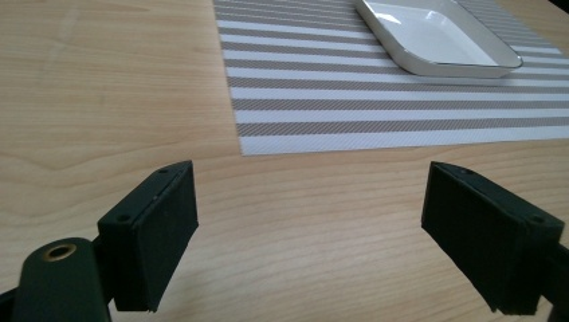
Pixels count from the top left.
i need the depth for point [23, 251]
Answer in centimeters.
11.8 centimeters

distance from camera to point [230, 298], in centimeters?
12.4 centimeters

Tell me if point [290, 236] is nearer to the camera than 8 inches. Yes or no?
yes

